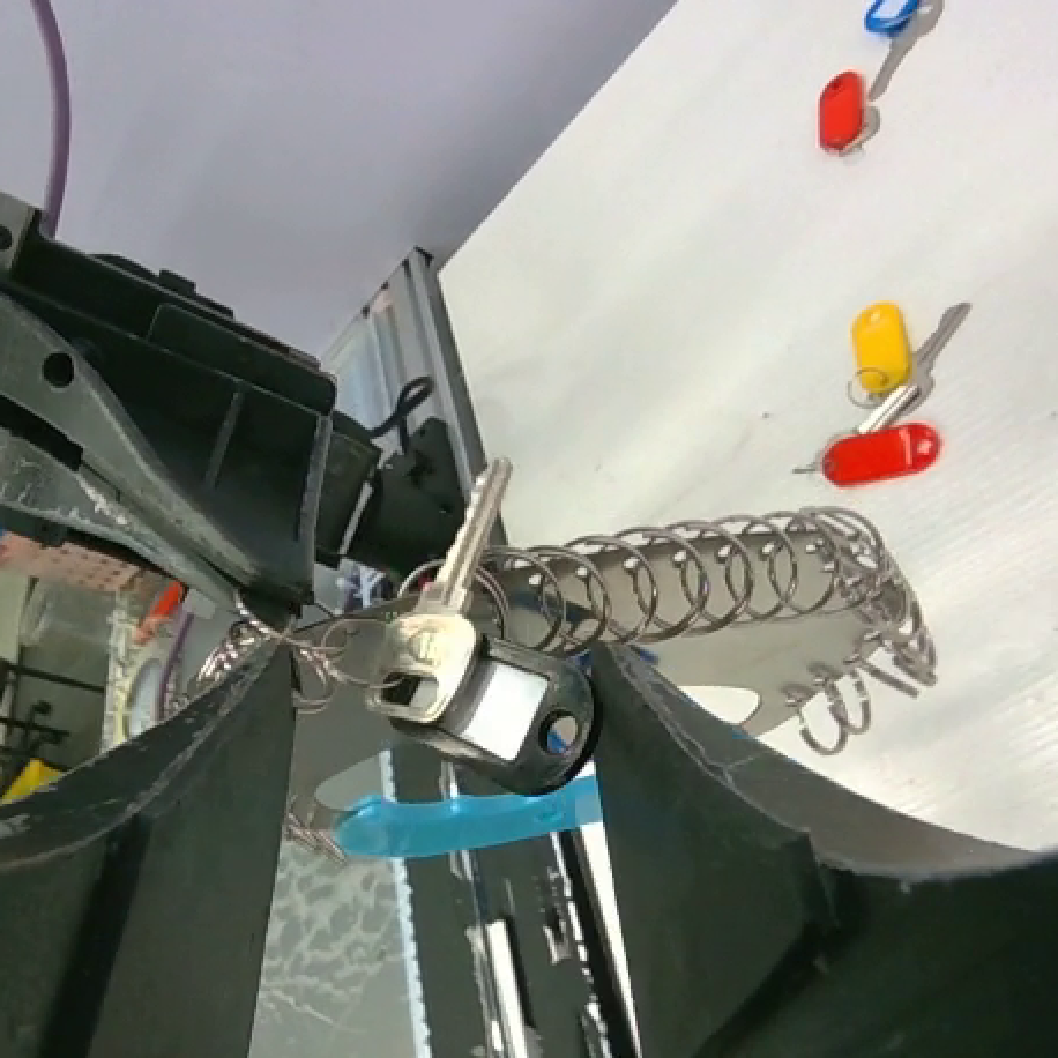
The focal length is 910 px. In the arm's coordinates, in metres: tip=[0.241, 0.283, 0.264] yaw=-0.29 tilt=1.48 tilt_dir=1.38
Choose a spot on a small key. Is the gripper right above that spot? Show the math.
Small key: at (426, 659)
Where the gripper would land: (1029, 873)
Error right in the picture ≈ -0.005 m
Error up in the picture ≈ 0.003 m
Picture right, in the arm's axes = (cos(yaw), sin(yaw)) = (cos(-0.29), sin(-0.29)) = (0.958, -0.286)
Picture up, in the arm's axes = (-sin(yaw), cos(yaw)) = (0.286, 0.958)
Move = error right × picture right + error up × picture up = -0.005 × (0.958, -0.286) + 0.003 × (0.286, 0.958) = (-0.004, 0.004) m
Goal = tip + move = (0.241, 0.283) + (-0.004, 0.004) = (0.237, 0.287) m
Length of the move = √((-0.004)² + 0.004²) = 0.006 m
Lined up (within 0.02 m)? 0.006 < 0.02, so yes
